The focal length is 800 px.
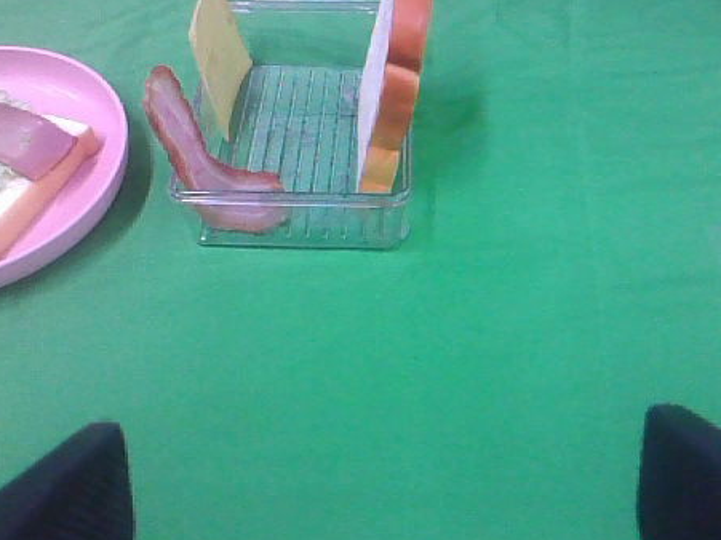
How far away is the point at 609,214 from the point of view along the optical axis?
475mm

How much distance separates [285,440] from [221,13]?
28.5 centimetres

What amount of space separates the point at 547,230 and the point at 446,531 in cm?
19.2

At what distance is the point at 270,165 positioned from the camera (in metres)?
0.508

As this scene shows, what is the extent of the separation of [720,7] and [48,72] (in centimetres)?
49.1

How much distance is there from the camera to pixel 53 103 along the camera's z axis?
0.538 meters

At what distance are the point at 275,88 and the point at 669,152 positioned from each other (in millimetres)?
265

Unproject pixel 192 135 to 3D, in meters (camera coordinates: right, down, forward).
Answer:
(-0.094, -0.076, 0.449)

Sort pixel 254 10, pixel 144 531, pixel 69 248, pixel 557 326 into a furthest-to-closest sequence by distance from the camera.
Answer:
pixel 254 10 → pixel 69 248 → pixel 557 326 → pixel 144 531

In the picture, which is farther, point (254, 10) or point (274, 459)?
point (254, 10)

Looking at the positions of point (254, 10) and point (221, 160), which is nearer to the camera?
point (221, 160)

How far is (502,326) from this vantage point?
426 mm

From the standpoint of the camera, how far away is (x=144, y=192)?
495 millimetres

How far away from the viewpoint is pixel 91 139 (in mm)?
504

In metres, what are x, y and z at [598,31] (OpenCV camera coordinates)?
(0.177, -0.177, 0.591)

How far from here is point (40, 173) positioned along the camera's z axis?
0.470 meters

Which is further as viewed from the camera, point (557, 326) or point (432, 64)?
point (432, 64)

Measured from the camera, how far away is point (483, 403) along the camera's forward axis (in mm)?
396

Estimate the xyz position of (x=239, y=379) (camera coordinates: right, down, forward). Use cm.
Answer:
(-6.2, 5.6, 40.9)

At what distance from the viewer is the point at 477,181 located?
0.496 meters

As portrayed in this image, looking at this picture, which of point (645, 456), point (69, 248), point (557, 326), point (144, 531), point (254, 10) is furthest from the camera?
point (254, 10)

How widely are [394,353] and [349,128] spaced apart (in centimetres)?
18.0

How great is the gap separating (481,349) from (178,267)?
0.177m
